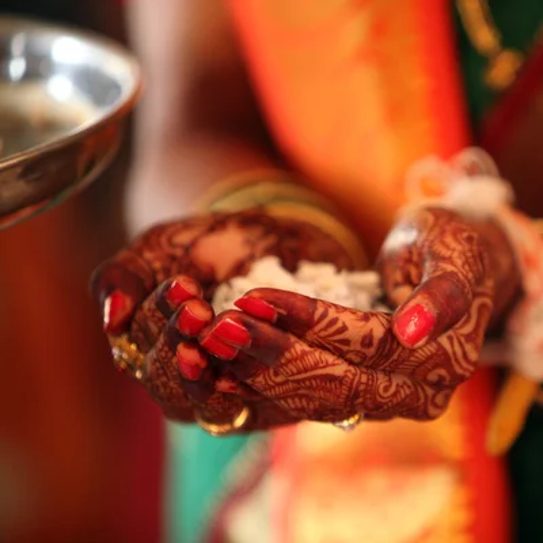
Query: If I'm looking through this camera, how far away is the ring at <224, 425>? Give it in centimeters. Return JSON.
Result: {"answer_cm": 43.6}
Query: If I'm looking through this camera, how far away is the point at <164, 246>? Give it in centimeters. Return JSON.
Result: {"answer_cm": 46.1}
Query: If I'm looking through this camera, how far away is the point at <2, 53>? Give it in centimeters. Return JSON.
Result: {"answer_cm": 50.5}
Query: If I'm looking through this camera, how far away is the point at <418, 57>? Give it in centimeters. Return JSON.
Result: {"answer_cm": 56.9}
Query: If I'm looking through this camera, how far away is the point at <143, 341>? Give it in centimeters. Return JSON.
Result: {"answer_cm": 42.6}
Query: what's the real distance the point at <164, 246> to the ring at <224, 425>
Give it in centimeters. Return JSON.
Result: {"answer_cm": 6.8}
